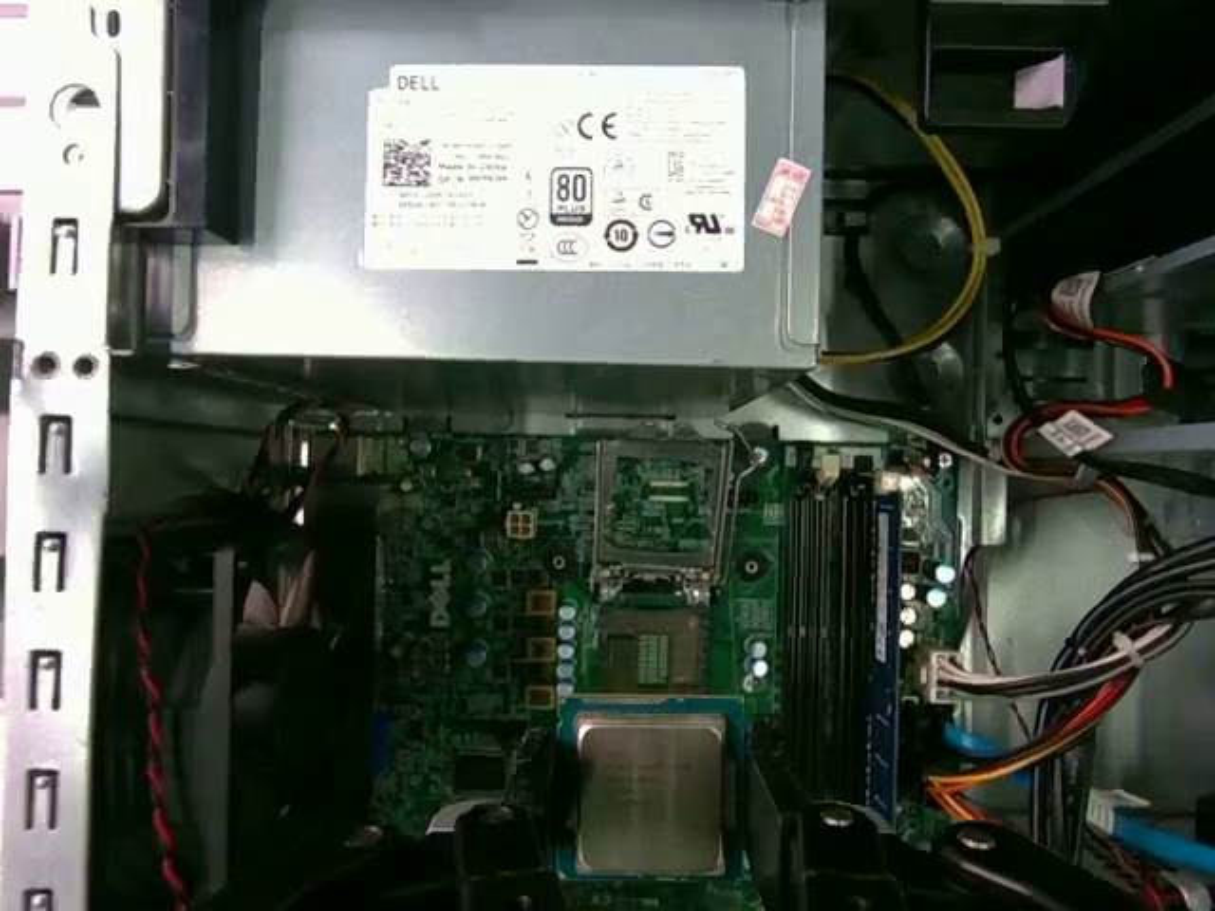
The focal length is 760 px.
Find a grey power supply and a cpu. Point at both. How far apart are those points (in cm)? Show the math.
Grey power supply: pixel (513, 207), depth ≈ 15.4 cm
Cpu: pixel (650, 788), depth ≈ 14.8 cm
Gap in the image plane ≈ 12.0 cm
Depth gap = 15.4 − 14.8 = 0.6 cm
Distance = √(gap in the image plane² + depth gap²) = √(12.0² + 0.6²) = 12.0 cm
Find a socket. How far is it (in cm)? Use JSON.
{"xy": [654, 648], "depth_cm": 29.2}
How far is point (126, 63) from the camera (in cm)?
14.3
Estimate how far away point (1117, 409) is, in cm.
23.0
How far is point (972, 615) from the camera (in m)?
0.301
